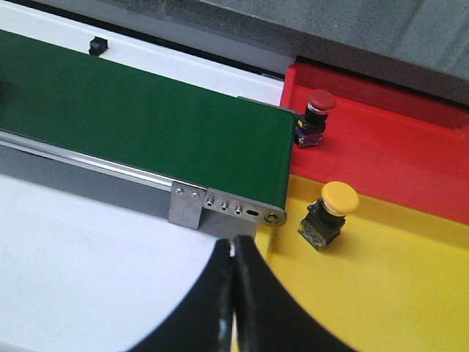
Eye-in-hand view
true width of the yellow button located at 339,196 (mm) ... 36
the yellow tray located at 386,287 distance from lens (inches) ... 15.1
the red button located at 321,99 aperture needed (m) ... 0.035
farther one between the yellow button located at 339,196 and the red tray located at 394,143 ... red tray
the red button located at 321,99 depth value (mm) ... 462
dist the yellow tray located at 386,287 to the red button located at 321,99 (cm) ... 23.3
